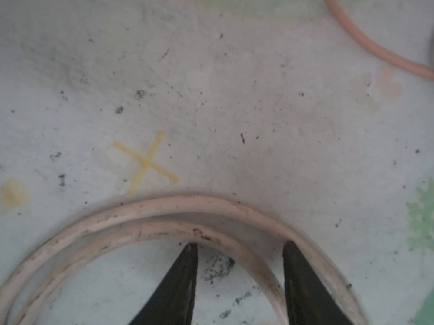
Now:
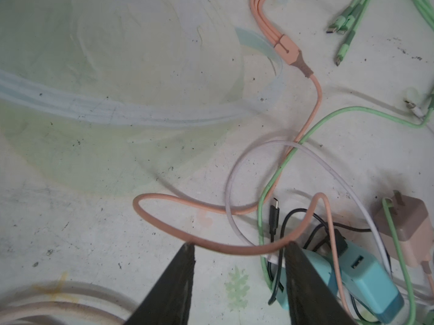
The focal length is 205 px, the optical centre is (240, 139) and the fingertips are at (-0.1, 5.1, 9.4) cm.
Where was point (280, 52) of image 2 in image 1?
out of view
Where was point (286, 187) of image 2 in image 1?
out of view
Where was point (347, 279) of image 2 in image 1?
out of view
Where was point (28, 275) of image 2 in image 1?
[108, 125]
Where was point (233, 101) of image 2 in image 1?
out of view
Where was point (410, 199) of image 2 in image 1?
out of view
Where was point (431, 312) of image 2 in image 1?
out of view
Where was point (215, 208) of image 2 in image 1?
[414, 65]
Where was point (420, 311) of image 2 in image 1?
out of view
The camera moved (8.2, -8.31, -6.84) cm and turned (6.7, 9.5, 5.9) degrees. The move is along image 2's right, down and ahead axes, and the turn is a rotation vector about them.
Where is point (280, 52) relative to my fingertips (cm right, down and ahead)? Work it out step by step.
Match in image 1: out of view, so can't triangulate
Depth by eye ~ 18.0 cm
Right of the camera ~ 3.5 cm
Down from the camera ~ -7.2 cm
Offset = (right, down, depth) - fingertips = (3.5, -7.2, 18.0) - (-0.1, 5.1, 9.4) = (3.6, -12.3, 8.6) cm
Is that point where the fingertips would close? no
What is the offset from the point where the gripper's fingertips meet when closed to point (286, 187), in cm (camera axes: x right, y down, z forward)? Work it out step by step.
Match in image 1: out of view, so can't triangulate
Depth by eye ~ 19.3 cm
Right of the camera ~ 4.3 cm
Down from the camera ~ 4.2 cm
Offset = (right, down, depth) - fingertips = (4.3, 4.2, 19.3) - (-0.1, 5.1, 9.4) = (4.4, -0.9, 9.9) cm
Is that point where the fingertips would close? no
